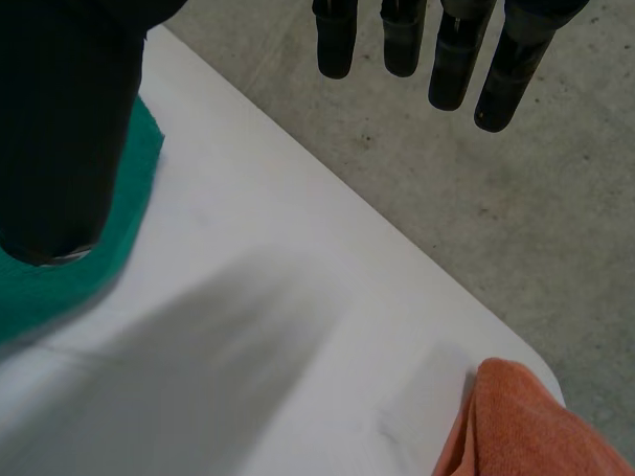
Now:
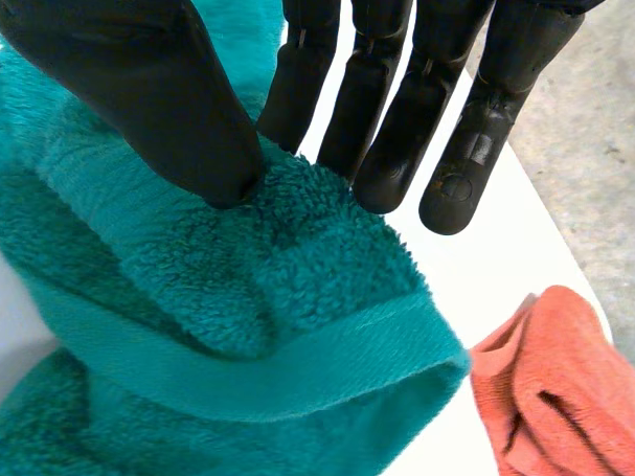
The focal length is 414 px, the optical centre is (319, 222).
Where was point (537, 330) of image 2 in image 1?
[485, 425]
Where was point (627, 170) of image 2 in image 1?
[501, 223]
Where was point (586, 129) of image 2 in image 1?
[455, 199]
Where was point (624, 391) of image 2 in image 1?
[584, 460]
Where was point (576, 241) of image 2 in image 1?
[489, 296]
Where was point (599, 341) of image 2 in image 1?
[544, 405]
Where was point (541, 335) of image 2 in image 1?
[491, 432]
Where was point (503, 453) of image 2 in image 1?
out of view
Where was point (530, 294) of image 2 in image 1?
[469, 373]
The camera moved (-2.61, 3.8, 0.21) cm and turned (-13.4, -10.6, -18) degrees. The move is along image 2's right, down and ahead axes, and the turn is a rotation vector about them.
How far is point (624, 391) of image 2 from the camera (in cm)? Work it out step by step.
In image 1: (584, 460)
Lens distortion: small
With the camera's turn undone = (584, 460) rotated by (13.4, 10.6, 18) degrees = (585, 444)
Disparity in y = 444 - 391 = 53 px
Pixels from centre = 444 - 222 = 222 px
Depth = (focal length * move down - pixels from centre * move ahead) / disparity = (414 * 3.8 - 222 * 0.21) / 53 = (1573.2 - 46.62) / 53 = 1526.58 / 53 = 28.8 cm
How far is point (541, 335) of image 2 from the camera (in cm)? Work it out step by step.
In image 1: (491, 432)
Lens distortion: small
With the camera's turn undone = (491, 432) rotated by (13.4, 10.6, 18) degrees = (505, 386)
Disparity in y = 386 - 335 = 51 px
Pixels from centre = 386 - 222 = 164 px
Depth = (focal length * move down - pixels from centre * move ahead) / disparity = (414 * 3.8 - 164 * 0.21) / 51 = (1573.2 - 34.44) / 51 = 1538.76 / 51 = 30.2 cm
